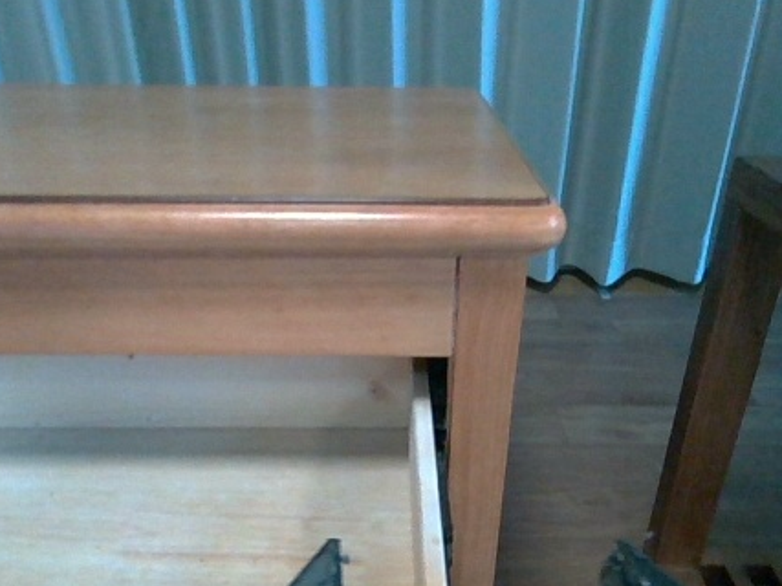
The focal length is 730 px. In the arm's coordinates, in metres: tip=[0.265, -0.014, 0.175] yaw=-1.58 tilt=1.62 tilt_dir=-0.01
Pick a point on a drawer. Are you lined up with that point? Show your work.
Drawer: at (54, 535)
Going straight down, the gripper lands: below the image
Offset right in the image ≈ -0.225 m
Offset up in the image ≈ 0.276 m
Image right, in the arm's axes = (cos(yaw), sin(yaw)) = (cos(-1.58), sin(-1.58)) = (-0.009, -1.000)
Image up, in the arm's axes = (-sin(yaw), cos(yaw)) = (1.000, -0.009)
Move = offset right × image right + offset up × image up = -0.225 × (-0.009, -1.000) + 0.276 × (1.000, -0.009) = (0.278, 0.223) m
Target = tip + move = (0.265, -0.014) + (0.278, 0.223) = (0.543, 0.209) m
Distance to move = √(0.278² + 0.223²) = 0.356 m
Lined up (within 0.02 m)? 0.356 ≥ 0.02, so no
